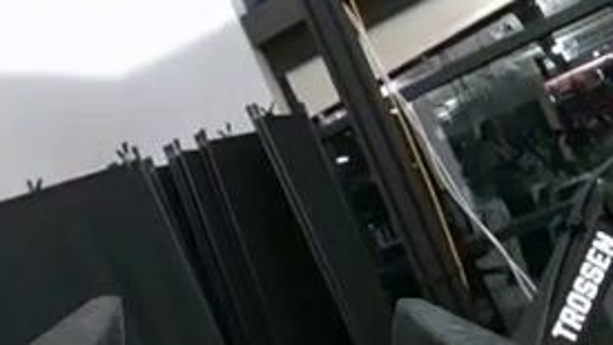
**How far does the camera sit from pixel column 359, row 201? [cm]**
336

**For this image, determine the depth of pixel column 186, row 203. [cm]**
283

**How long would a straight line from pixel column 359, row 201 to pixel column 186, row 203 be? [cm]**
89

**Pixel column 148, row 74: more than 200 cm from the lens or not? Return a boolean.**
true

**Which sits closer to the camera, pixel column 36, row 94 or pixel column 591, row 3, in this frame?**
pixel column 36, row 94

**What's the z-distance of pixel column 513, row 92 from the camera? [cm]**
369

